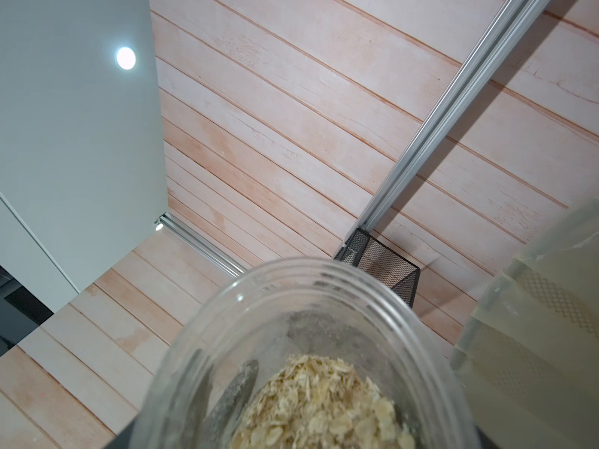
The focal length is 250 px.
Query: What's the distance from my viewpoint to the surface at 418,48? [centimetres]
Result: Approximately 33.1cm.
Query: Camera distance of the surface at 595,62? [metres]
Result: I'd estimate 0.261m.
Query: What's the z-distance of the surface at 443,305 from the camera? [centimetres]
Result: About 52.0cm from the camera.
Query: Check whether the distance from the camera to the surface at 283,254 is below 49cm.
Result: no
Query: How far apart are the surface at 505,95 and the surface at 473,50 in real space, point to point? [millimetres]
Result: Best guess: 76mm.
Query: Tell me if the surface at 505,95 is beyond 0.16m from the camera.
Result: yes
